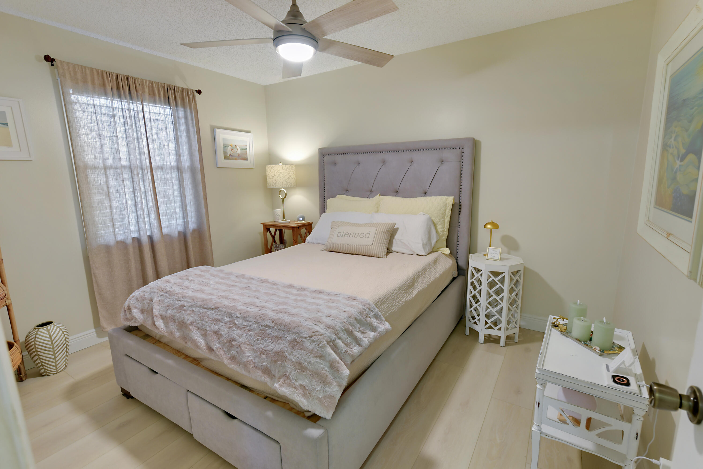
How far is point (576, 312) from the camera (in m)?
1.667
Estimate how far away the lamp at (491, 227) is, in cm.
276.9
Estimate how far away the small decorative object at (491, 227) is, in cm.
276.9
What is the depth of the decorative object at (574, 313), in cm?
170.5
